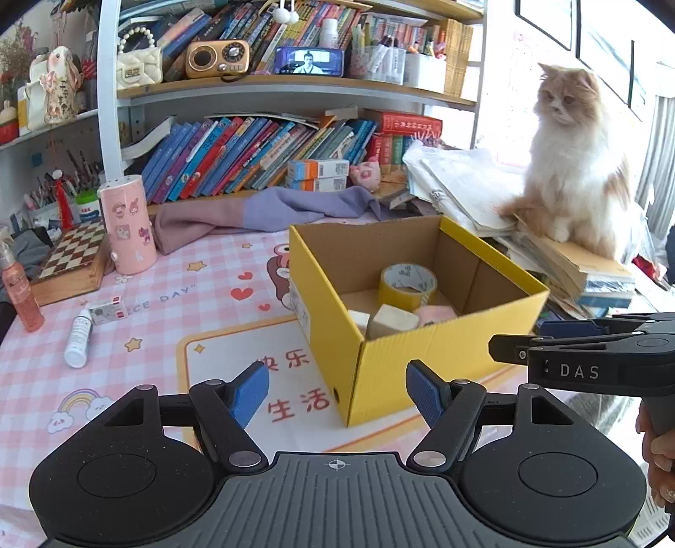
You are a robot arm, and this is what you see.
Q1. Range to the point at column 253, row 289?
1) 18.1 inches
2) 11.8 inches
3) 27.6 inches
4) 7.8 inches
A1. 1)

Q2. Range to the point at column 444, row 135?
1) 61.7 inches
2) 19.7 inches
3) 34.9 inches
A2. 3)

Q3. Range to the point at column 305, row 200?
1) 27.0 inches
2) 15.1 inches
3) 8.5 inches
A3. 1)

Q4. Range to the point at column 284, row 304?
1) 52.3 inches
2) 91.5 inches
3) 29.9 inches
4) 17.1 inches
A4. 4)

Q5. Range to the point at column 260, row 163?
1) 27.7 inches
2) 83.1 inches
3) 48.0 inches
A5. 1)

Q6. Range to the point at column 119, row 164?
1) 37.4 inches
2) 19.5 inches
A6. 2)

